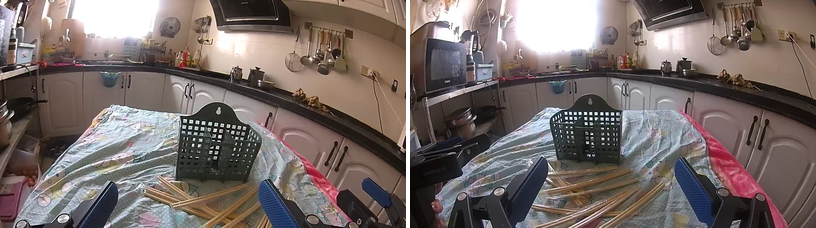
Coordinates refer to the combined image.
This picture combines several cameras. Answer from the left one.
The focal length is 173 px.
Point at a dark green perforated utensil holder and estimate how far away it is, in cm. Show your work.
Location: (218, 146)
Edge pixels: (217, 180), (220, 102)
Apparent span = sqrt((220 - 217)^2 + (180 - 102)^2) = 78 px
Real span ≈ 17.7 cm
Distance from the camera = focal length * real span / apparent span = 173 * 17.7 / 78 = 39.3 cm
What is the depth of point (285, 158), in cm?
51.5
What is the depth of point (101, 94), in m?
1.391
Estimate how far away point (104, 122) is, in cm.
59.1
